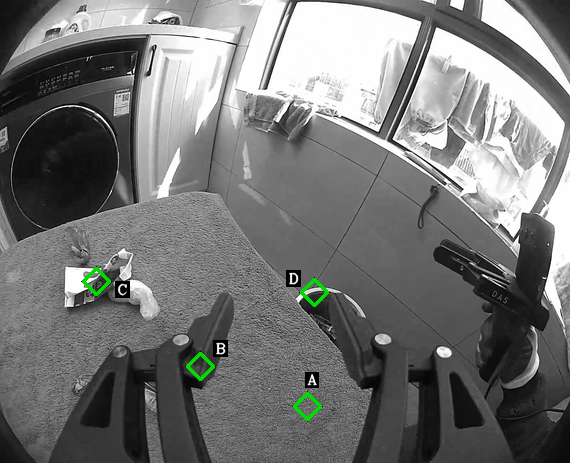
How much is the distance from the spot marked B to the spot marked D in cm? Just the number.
60.2

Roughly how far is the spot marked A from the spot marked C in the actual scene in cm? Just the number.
33.7

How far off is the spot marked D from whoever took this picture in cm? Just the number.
64.4

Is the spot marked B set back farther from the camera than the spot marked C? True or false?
false

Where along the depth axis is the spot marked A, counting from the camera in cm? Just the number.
22.1

